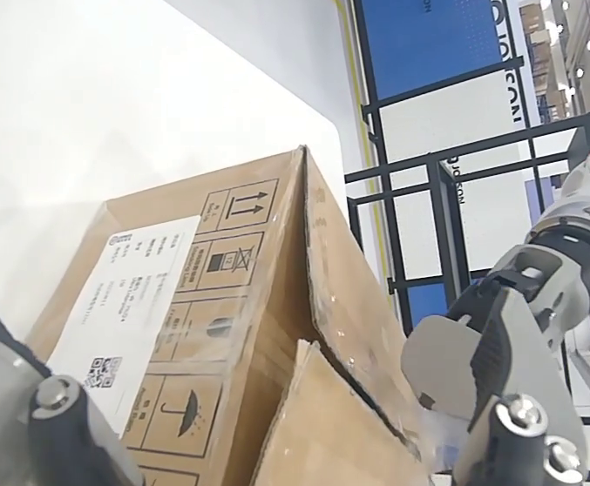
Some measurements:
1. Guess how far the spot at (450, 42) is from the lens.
about 298.1 cm
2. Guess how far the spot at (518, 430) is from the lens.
about 7.4 cm
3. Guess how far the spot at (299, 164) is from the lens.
about 22.0 cm
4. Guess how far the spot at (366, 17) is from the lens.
about 326.4 cm
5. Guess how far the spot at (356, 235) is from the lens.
about 145.6 cm
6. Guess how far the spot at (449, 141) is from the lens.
about 298.2 cm
